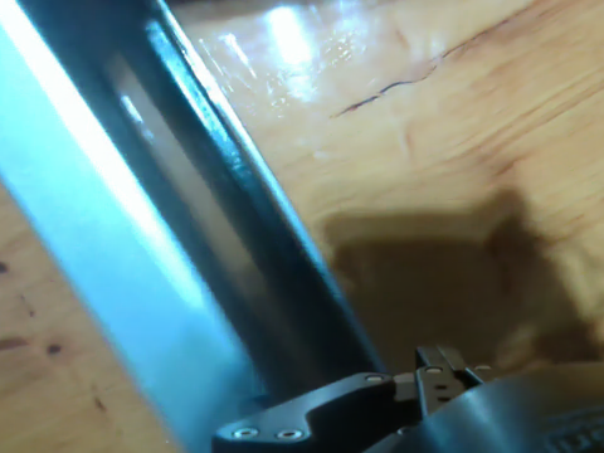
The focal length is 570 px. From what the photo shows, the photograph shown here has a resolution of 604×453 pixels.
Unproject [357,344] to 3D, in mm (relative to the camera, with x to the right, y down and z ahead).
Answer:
(43, 91, 436)

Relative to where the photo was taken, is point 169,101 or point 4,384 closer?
point 169,101

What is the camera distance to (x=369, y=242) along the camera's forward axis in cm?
42.7

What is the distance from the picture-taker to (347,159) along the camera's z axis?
0.414 m

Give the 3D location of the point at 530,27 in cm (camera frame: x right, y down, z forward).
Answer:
(16.1, -14.1, 39.3)

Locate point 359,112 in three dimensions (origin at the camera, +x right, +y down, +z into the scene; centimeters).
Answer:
(4.1, -8.2, 40.7)

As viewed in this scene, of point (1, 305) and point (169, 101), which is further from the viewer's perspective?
point (1, 305)

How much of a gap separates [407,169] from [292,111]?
0.093 meters

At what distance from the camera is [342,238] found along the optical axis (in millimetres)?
426

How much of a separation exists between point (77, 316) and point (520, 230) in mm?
341

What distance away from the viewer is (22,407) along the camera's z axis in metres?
0.459

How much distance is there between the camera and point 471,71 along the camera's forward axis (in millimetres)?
400

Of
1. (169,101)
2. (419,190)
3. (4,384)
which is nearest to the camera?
(169,101)

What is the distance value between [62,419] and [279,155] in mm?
269

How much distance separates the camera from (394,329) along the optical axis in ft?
1.446

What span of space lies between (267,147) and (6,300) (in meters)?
0.225

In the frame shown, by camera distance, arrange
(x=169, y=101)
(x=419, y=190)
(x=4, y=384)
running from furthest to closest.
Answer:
(x=4, y=384), (x=419, y=190), (x=169, y=101)

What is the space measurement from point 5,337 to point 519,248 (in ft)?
1.297

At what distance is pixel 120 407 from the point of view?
1.503 ft

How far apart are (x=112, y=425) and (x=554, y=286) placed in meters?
0.364

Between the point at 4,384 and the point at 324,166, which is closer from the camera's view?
the point at 324,166

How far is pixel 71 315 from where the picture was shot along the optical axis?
442 mm

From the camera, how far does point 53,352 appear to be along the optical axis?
0.449 m
